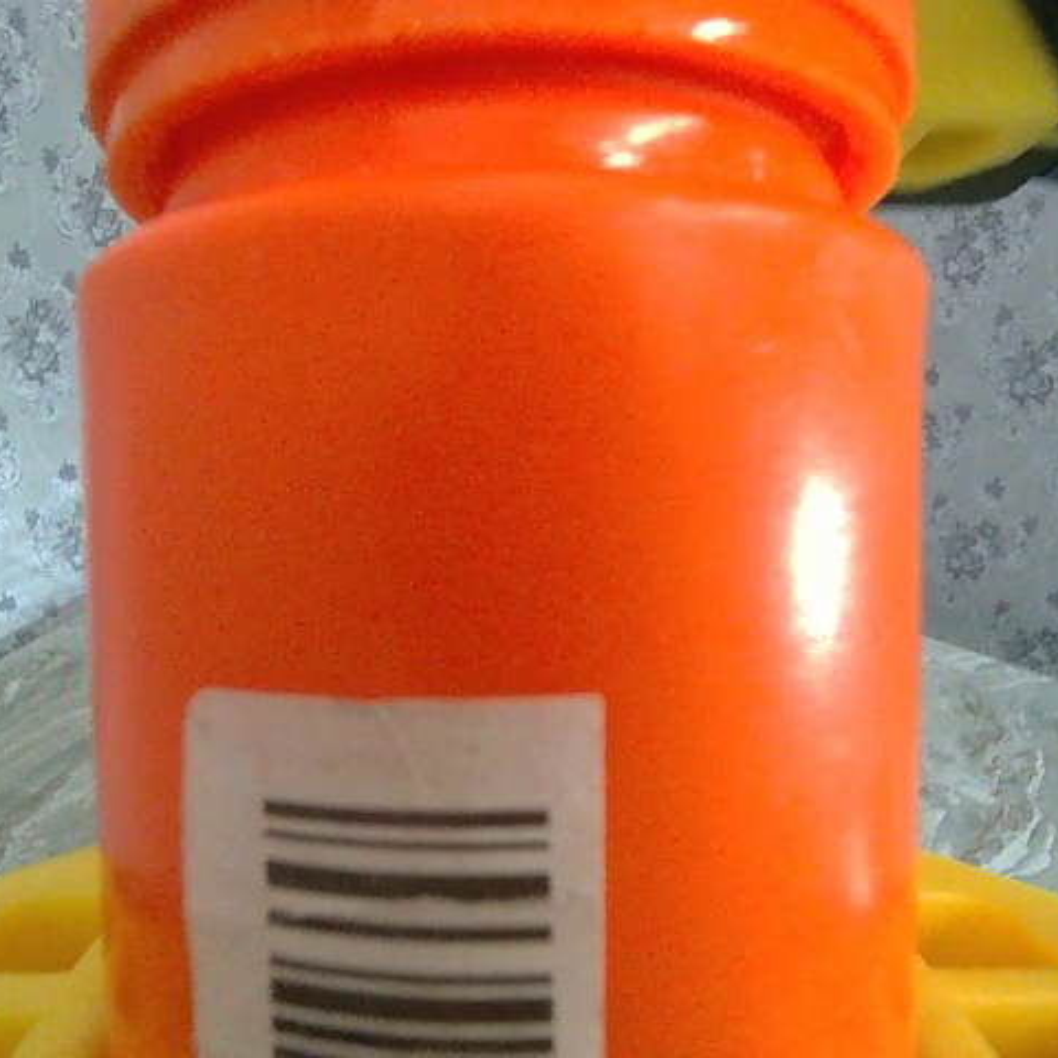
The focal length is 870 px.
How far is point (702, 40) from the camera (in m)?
0.044
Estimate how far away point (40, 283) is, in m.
0.482
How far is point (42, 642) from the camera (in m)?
0.512
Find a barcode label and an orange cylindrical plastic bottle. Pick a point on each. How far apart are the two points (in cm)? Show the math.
Barcode label: at (395, 858), depth ~ 4.5 cm
Orange cylindrical plastic bottle: at (503, 331), depth ~ 4.2 cm
Offset across the image ~ 2.7 cm
Depth offset = 4.5 - 4.2 = 0.3 cm
Distance = sqrt(offset across the image**2 + depth offset**2) = sqrt(2.7**2 + 0.3**2) = 2.7 cm
